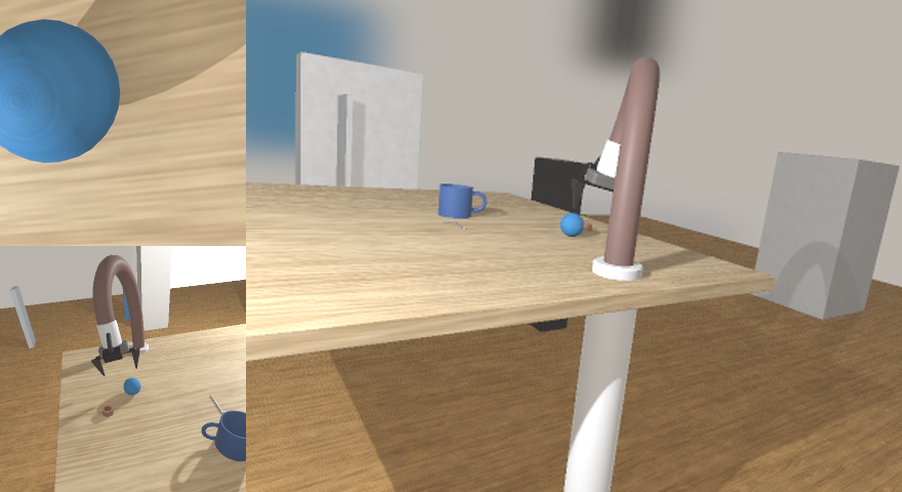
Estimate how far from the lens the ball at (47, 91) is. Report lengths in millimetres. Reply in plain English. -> Close to 96 mm.
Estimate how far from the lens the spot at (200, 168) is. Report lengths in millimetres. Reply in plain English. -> Close to 149 mm.
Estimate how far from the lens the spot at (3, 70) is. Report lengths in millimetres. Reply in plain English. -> Close to 97 mm.
